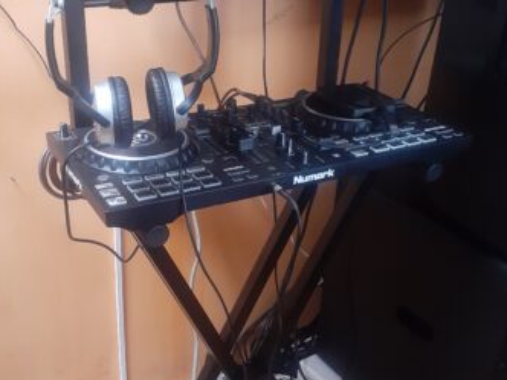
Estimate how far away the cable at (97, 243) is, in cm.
61.0
